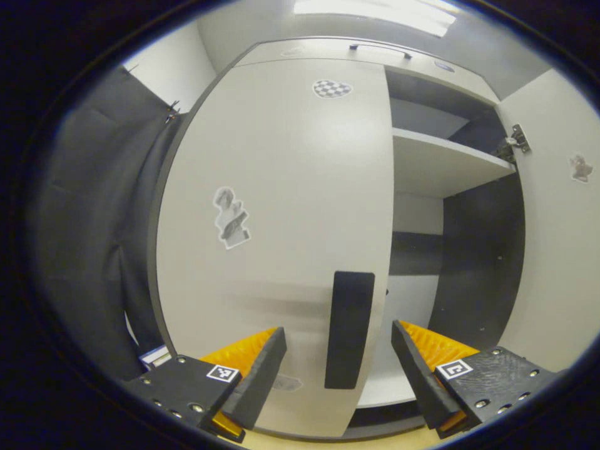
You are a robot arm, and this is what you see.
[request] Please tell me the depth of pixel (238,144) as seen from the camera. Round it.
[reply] 8 in or so.
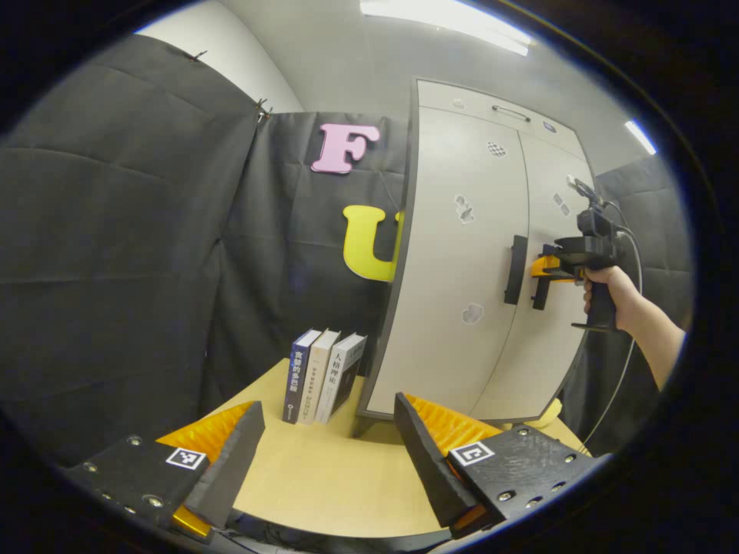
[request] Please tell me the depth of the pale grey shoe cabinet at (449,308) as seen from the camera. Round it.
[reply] 19 in or so.
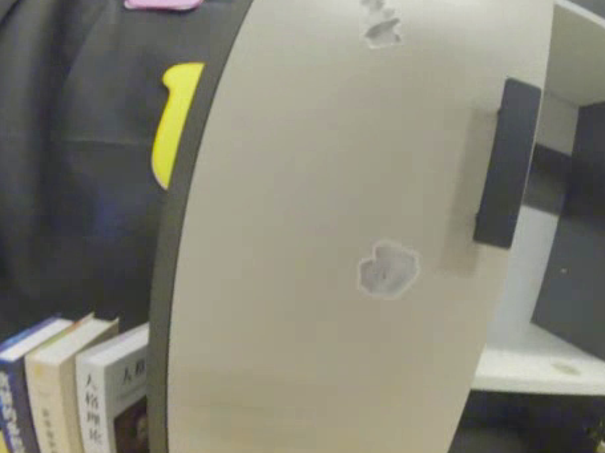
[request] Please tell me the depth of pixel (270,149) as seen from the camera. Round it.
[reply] 12 in or so.
